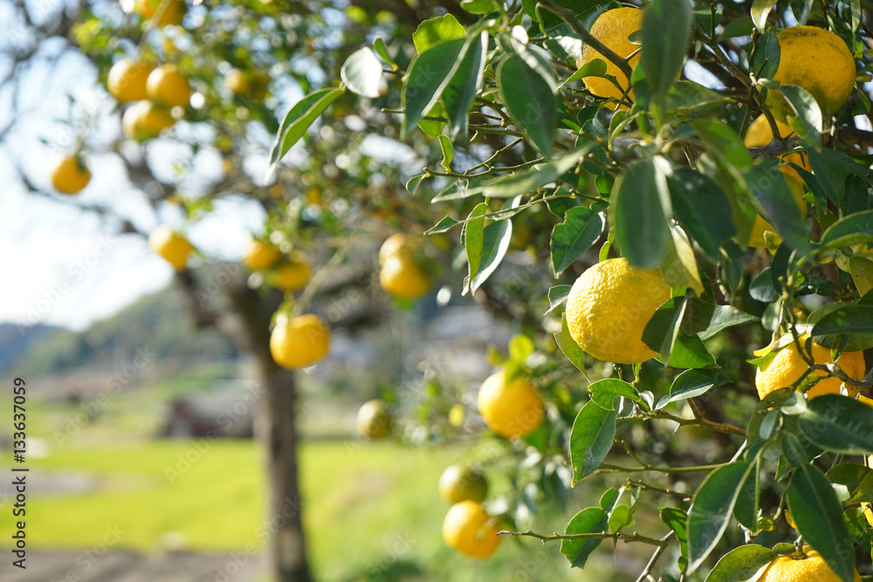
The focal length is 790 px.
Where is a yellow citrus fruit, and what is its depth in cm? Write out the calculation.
Pixel: (615, 310)
Edge pixels: (596, 358), (631, 266)
Span in pixels = √((631 − 596)² + (358 − 266)²) = 98 px
Physical span ≈ 7.3 cm
Depth = focal length × physical span / span in pixels = 790 × 7.3 / 98 = 58.8 cm
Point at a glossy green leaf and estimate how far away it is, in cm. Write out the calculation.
Pixel: (641, 215)
Edge pixels: (638, 161), (643, 267)
Span in pixels = √((643 − 638)² + (267 − 161)²) = 106 px
Physical span ≈ 5.6 cm
Depth = focal length × physical span / span in pixels = 790 × 5.6 / 106 = 41.7 cm
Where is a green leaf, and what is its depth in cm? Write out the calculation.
Pixel: (532, 176)
Edge pixels: (470, 195), (593, 146)
Span in pixels = √((593 − 470)² + (195 − 146)²) = 132 px
Physical span ≈ 7.2 cm
Depth = focal length × physical span / span in pixels = 790 × 7.2 / 132 = 43.1 cm
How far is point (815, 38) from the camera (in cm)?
65.3
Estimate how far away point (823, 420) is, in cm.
50.2
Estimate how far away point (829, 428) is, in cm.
49.8
